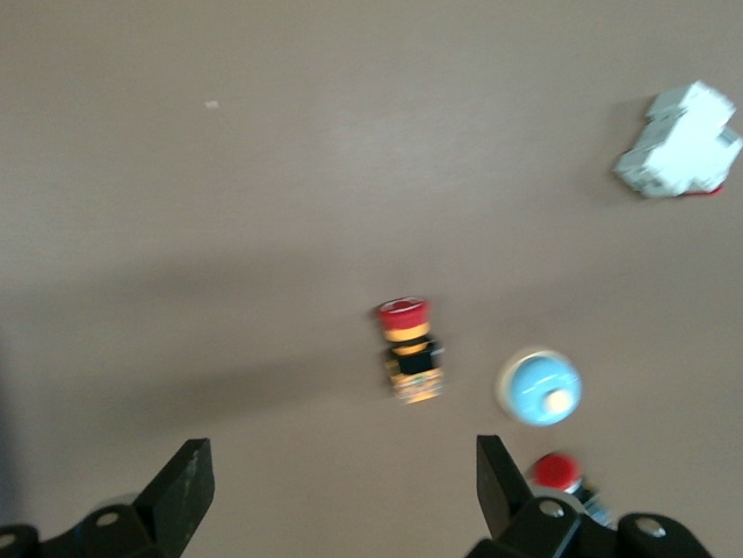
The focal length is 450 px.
[request] How far should the jaws open to grab the red-capped button at [406, 313], in inches? Number only.
[reply] 1.4
[request] please estimate depth for the red-capped button at [406, 313]
(in inches) Number only.
[reply] 13.2
